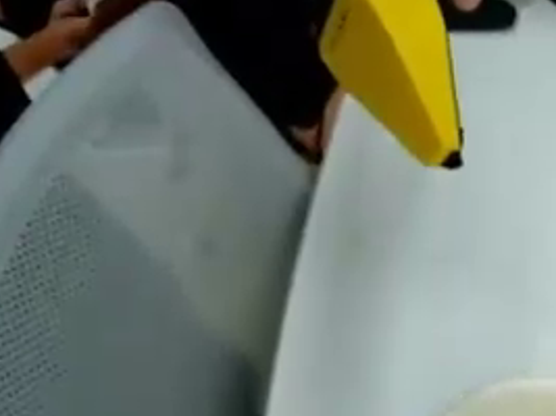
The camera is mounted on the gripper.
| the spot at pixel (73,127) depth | 19 cm |
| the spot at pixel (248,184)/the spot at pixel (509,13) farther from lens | the spot at pixel (509,13) |
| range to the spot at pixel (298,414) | 23 cm |
